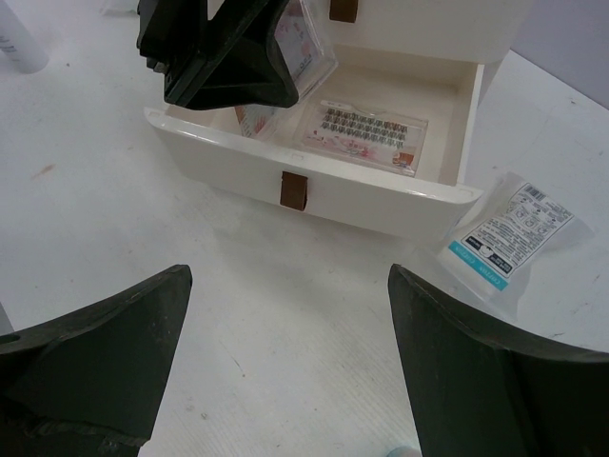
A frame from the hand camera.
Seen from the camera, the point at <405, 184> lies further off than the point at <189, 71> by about 3 inches.
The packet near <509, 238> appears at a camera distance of 14 inches.
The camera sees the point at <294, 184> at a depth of 11 inches.
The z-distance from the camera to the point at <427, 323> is 4 inches.
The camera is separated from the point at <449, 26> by 11 inches.
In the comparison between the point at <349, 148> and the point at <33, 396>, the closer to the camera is the point at <33, 396>.
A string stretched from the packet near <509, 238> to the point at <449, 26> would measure 8 inches.
